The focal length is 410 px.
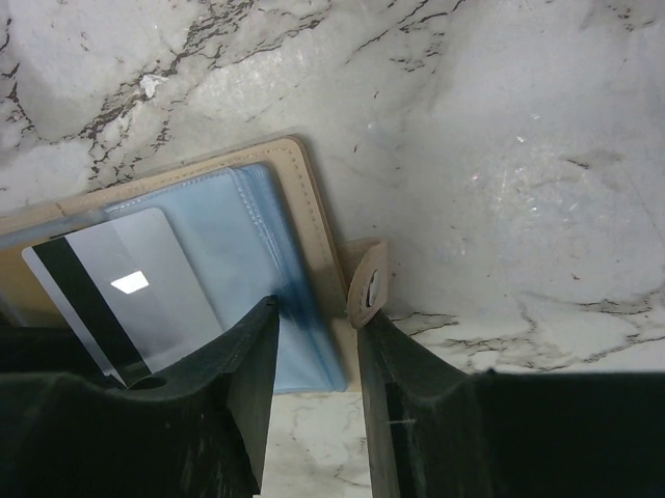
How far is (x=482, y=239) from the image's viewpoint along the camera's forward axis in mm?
131

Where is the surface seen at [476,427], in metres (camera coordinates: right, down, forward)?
(0.011, 0.014, 0.033)

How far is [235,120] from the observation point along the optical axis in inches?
5.10

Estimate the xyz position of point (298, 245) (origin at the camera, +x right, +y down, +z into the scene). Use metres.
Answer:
(-0.013, -0.002, 0.140)

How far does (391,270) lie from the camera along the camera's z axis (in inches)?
5.63

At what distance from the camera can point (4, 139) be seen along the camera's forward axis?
149 mm

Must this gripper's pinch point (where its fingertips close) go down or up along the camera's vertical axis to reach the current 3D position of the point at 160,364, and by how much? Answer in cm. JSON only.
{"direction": "down", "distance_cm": 2.8}

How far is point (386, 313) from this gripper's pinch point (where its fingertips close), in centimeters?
2.5

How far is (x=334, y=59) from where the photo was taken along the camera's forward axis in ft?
0.38

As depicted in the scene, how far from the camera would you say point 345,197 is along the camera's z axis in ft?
0.44

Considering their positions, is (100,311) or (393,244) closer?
(393,244)

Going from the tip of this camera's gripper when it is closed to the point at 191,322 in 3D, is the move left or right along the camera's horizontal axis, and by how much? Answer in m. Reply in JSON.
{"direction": "left", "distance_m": 0.050}

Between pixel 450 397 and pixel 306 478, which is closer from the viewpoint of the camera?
pixel 450 397

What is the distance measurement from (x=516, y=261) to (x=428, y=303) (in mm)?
33

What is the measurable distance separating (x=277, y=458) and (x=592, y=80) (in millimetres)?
203

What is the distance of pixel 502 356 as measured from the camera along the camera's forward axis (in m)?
0.15

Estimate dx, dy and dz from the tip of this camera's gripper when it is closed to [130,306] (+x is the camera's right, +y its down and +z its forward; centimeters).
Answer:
(-7.4, 0.2, 0.8)

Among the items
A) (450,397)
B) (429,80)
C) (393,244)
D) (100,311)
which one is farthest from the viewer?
(100,311)

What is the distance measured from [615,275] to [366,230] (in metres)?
0.08

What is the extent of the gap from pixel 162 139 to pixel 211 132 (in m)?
0.02

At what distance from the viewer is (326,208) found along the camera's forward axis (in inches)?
5.39

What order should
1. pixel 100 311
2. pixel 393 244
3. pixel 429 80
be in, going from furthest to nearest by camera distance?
pixel 100 311, pixel 393 244, pixel 429 80

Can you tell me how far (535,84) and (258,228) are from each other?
92 millimetres

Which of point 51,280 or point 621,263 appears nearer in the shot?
point 621,263

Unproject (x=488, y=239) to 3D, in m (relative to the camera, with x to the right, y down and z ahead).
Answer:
(0.049, -0.004, 0.131)

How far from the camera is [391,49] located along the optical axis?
112 millimetres
